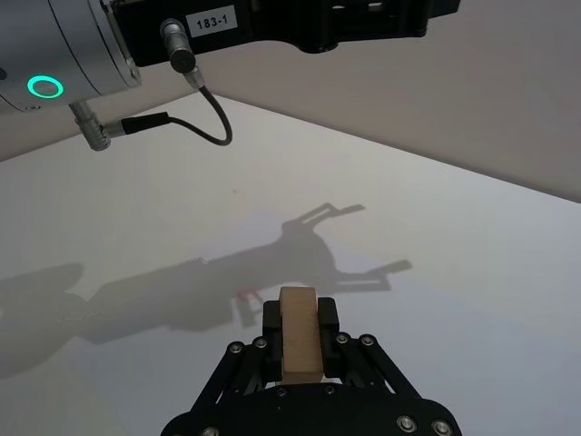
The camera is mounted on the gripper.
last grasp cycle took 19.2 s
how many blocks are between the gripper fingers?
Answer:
There is one block between the fingers.
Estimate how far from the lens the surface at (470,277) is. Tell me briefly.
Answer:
About 29.4 centimeters.
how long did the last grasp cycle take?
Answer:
The last grasp cycle took 19.2 s.
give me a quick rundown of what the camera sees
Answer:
A black gripper at the bottom is holding a tan, wood-like block over a white surface. Part of a silver and black robot arm with a short cable shows at the top left, and a shadow of an arm and gripper falls across the surface.
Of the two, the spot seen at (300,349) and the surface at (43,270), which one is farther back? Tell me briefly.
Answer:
The surface at (43,270).
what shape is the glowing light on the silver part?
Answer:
It's a ring, slightly oval from this angle.
